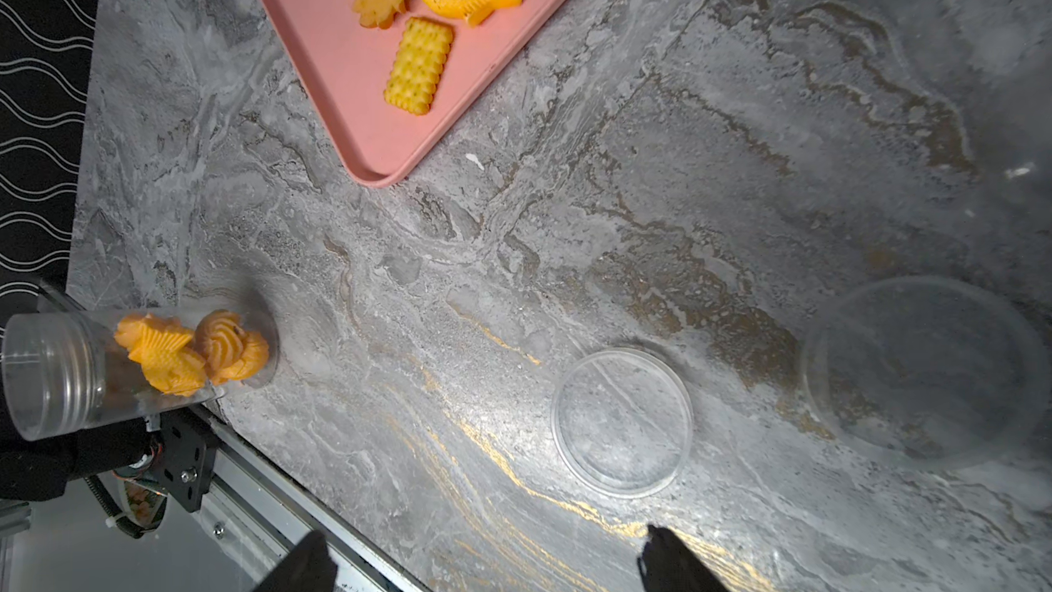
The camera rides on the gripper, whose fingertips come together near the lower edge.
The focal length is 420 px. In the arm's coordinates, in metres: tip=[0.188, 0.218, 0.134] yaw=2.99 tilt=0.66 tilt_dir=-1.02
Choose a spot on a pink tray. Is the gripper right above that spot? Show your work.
Pink tray: at (341, 54)
Going straight down, the gripper lands at: (608, 432)
Offset right in the picture ≈ -0.176 m
Offset up in the picture ≈ 0.221 m
Picture right, in the arm's axes = (cos(yaw), sin(yaw)) = (cos(2.99), sin(2.99)) = (-0.989, 0.151)
Picture up, in the arm's axes = (-sin(yaw), cos(yaw)) = (-0.151, -0.989)
Move = offset right × picture right + offset up × picture up = -0.176 × (-0.989, 0.151) + 0.221 × (-0.151, -0.989) = (0.141, -0.245) m
Goal = tip + move = (0.188, 0.218) + (0.141, -0.245) = (0.329, -0.027) m
Length of the move = √(0.141² + (-0.245)²) = 0.283 m
Lined up (within 0.02 m)? 0.283 ≥ 0.02, so no
